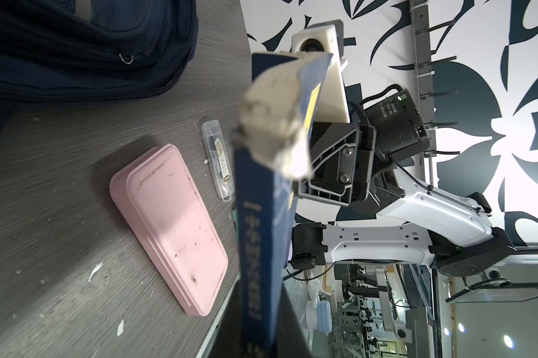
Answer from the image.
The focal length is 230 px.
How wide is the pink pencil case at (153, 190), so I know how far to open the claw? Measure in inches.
Around 3.6 in, I'd say.
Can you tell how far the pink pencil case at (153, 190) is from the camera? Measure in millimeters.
The pink pencil case at (153, 190) sits about 233 mm away.
